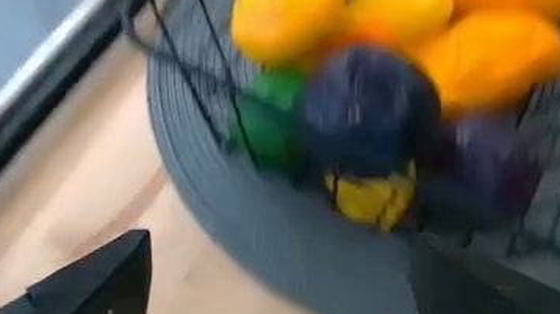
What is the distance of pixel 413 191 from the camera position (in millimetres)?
276

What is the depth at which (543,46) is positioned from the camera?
28.6 cm

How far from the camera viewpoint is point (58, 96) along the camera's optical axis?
1.084 ft

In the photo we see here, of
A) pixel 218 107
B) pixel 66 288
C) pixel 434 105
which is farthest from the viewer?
pixel 218 107

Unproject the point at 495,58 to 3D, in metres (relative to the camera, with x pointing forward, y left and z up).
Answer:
(0.284, -0.116, 0.053)

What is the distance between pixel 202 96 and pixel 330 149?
130mm

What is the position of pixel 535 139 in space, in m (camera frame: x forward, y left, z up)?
(0.321, -0.156, 0.010)

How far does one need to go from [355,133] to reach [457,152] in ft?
0.208

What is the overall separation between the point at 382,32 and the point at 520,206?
0.118 m

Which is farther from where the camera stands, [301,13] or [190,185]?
[190,185]

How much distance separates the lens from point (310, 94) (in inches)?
9.35

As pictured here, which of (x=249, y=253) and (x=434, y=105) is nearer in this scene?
(x=434, y=105)

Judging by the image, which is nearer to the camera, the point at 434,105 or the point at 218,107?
the point at 434,105

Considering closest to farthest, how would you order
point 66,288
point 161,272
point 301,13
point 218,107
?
point 66,288, point 301,13, point 161,272, point 218,107

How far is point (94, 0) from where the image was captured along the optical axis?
354mm

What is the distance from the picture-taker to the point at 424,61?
288 mm

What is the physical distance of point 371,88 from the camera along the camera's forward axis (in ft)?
0.734

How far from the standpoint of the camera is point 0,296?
279 millimetres

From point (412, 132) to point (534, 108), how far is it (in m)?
0.149

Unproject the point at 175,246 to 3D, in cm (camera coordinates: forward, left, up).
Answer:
(29.3, 6.1, -5.2)

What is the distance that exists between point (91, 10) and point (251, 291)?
0.735 ft

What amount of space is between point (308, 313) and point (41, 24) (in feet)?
4.640

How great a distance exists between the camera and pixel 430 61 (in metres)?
0.287
